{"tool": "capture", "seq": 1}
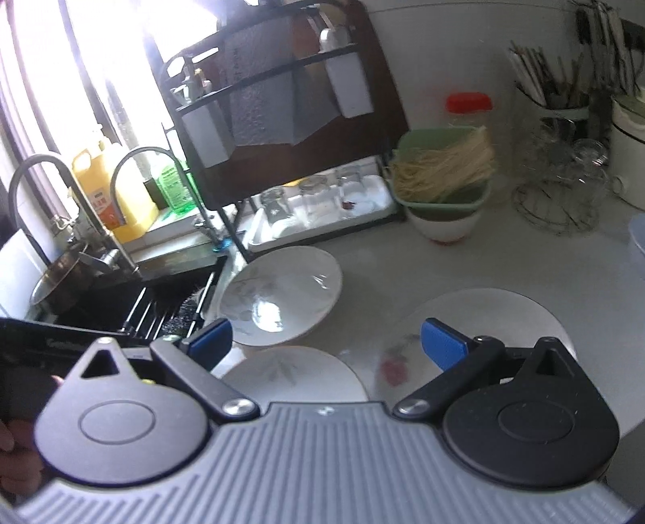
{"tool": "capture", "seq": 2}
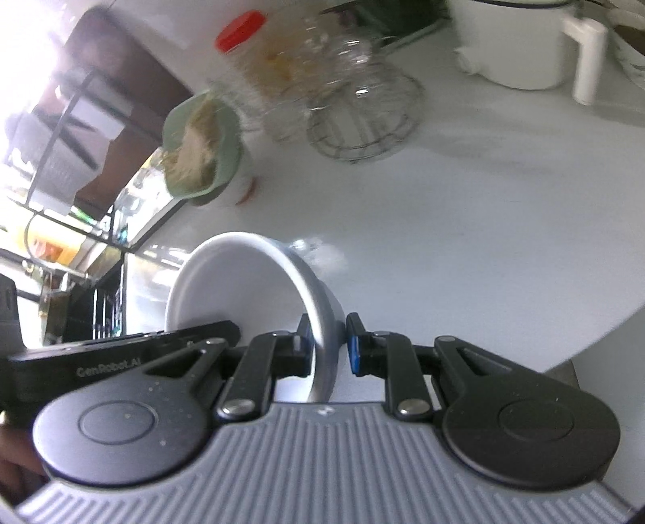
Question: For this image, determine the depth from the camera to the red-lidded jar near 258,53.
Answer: 347 mm

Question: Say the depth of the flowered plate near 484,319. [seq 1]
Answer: 291 mm

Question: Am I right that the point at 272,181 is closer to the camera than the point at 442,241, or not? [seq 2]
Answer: no

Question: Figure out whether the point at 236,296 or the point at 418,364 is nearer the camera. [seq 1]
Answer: the point at 418,364

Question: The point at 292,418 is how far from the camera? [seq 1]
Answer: 52 mm

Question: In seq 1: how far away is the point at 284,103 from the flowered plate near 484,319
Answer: 375 mm

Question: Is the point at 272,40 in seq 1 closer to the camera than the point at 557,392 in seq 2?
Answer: no

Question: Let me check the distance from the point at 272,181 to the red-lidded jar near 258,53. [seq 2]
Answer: 194 mm

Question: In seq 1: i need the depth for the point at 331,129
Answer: 427 mm

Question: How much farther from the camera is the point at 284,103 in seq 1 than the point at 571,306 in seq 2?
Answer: 179 mm

